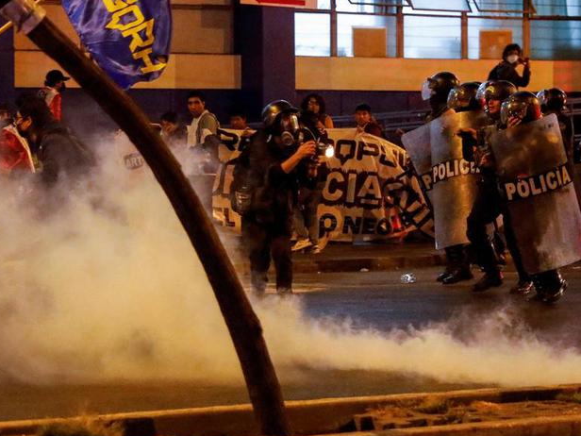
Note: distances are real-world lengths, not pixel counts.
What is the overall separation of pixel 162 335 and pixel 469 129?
5493 millimetres

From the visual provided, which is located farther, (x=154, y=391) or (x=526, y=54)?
(x=526, y=54)

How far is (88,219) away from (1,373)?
9.15ft

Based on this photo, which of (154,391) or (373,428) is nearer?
(373,428)

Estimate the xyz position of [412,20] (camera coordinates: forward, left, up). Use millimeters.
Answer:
(27315, -2097, 3391)

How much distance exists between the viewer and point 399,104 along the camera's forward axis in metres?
27.0

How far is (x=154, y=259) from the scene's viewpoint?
11616 mm

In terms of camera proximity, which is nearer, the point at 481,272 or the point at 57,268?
the point at 57,268

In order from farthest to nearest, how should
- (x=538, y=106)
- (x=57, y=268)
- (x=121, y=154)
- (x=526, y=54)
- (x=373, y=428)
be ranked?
(x=526, y=54) → (x=121, y=154) → (x=538, y=106) → (x=57, y=268) → (x=373, y=428)

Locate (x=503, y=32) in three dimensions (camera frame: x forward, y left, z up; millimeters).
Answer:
(27708, -3708, 3229)

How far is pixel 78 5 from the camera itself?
10.1m

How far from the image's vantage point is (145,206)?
12.4 meters

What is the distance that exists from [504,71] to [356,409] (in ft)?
33.8

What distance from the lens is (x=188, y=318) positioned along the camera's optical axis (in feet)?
36.0

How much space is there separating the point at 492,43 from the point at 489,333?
55.4 feet

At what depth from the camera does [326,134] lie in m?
19.0

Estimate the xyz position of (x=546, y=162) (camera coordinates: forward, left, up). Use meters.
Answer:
(13.59, -2.18, 0.47)

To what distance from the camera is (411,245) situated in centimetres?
2050

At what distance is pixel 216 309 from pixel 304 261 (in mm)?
6989

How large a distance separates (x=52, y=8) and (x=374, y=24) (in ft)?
18.1

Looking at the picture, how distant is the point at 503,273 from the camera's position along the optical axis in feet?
57.3

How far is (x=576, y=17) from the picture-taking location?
28.8m

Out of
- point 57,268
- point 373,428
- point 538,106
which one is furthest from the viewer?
point 538,106
